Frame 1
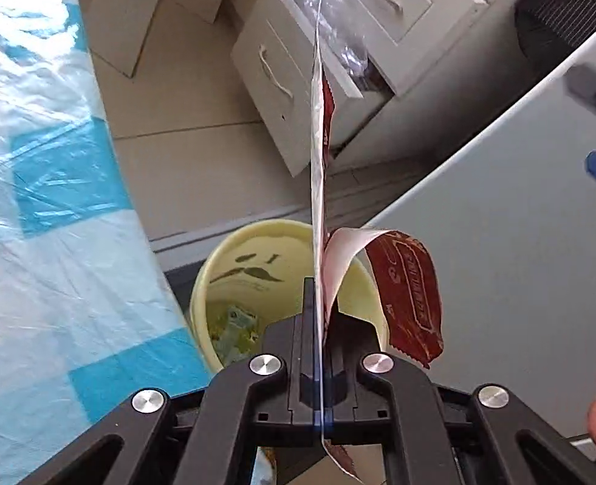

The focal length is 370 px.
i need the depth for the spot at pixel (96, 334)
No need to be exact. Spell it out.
five inches
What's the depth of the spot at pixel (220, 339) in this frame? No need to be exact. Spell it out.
twenty inches
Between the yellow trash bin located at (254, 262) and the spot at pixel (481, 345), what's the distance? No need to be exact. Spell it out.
twelve inches
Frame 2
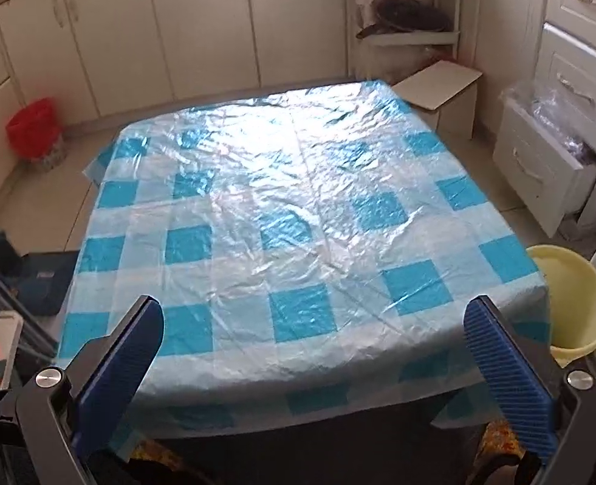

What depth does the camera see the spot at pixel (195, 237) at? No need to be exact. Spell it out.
sixteen inches
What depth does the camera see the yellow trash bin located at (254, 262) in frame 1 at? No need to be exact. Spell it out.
eighteen inches
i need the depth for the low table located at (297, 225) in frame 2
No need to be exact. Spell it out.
sixteen inches
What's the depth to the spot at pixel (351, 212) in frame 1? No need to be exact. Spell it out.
thirty-three inches
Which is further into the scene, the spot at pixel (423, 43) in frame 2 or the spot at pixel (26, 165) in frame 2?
the spot at pixel (26, 165) in frame 2
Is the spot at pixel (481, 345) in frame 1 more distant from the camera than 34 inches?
no
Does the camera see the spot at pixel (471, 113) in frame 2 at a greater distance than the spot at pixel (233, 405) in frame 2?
yes
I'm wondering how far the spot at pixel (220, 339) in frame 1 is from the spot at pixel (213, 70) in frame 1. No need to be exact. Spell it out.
twenty-five inches
